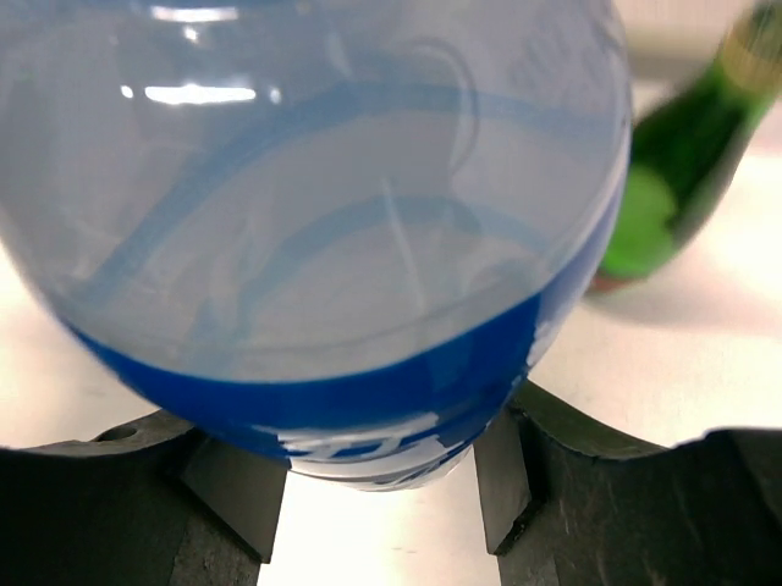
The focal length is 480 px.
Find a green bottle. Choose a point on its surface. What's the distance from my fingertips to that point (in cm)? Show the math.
Where the fingertips would meet: at (383, 350), depth ≈ 14.9 cm
Green bottle: at (690, 143), depth ≈ 18.4 cm
Ahead = object depth − fingertip depth = 18.4 − 14.9 = 3.5 cm
Right of the fingertips ≈ 11.7 cm
Down from the fingertips ≈ -7.5 cm
Total distance = √(ahead² + right² + down²) = √(3.5² + 11.7² + (-7.5)²) = 14.3 cm
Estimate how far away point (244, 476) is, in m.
0.097
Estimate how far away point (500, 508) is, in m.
0.095
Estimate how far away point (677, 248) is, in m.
0.230
